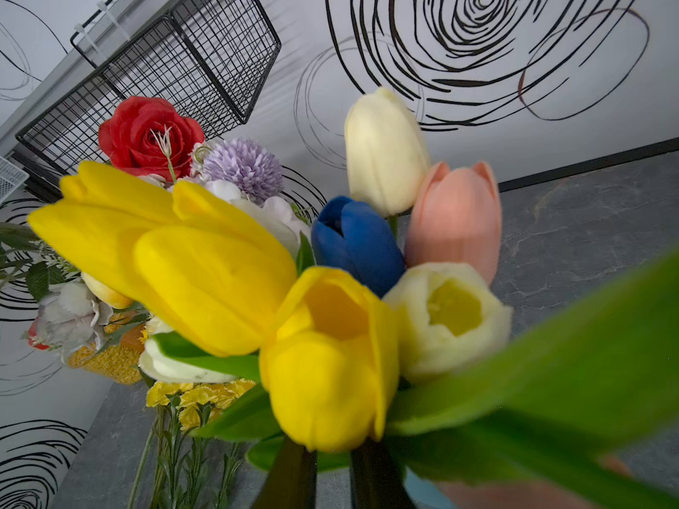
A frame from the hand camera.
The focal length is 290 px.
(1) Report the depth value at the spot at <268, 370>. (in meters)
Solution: 0.071 m, roughly.
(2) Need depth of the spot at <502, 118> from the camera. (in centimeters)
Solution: 41.4 cm, roughly.
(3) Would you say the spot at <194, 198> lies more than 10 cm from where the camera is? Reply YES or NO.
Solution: NO
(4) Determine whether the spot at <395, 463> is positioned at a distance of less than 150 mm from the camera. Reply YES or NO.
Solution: YES
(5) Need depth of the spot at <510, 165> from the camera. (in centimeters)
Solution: About 46.2 cm.
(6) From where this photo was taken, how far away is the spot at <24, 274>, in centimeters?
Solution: Somewhere near 26.3 cm.
